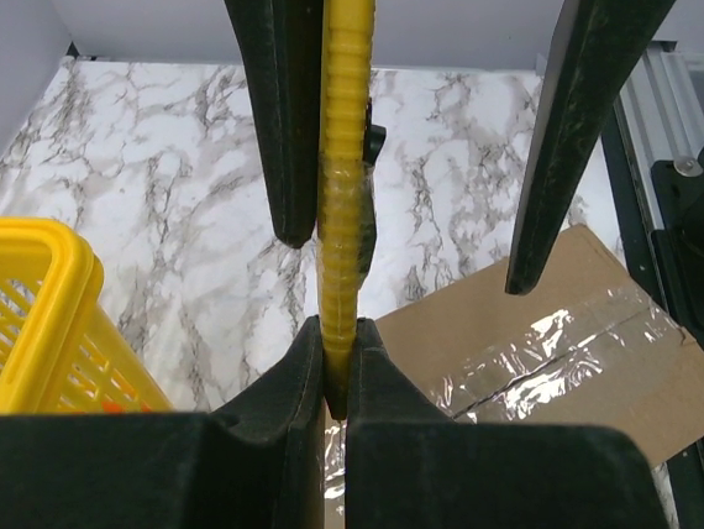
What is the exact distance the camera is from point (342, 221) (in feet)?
0.338

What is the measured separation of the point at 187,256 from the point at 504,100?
41.5 centimetres

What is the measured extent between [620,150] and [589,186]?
72mm

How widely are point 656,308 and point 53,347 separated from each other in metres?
0.354

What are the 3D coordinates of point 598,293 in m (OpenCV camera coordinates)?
(0.174, 0.020, 0.334)

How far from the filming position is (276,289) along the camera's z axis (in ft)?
1.540

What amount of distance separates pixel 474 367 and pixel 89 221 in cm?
43.7

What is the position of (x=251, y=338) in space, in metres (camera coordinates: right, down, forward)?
(-0.092, 0.067, 0.445)

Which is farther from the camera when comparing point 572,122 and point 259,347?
point 259,347

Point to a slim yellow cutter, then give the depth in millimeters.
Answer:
[342,152], 97 millimeters

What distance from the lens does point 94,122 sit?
60.7cm

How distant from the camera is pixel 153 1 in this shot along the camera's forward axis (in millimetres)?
644

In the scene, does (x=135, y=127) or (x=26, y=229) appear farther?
(x=135, y=127)

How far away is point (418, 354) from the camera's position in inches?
12.61

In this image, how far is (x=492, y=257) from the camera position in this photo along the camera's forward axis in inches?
18.72

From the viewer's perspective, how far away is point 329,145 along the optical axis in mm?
97

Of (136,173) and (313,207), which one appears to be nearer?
(313,207)

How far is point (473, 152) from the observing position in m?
0.548
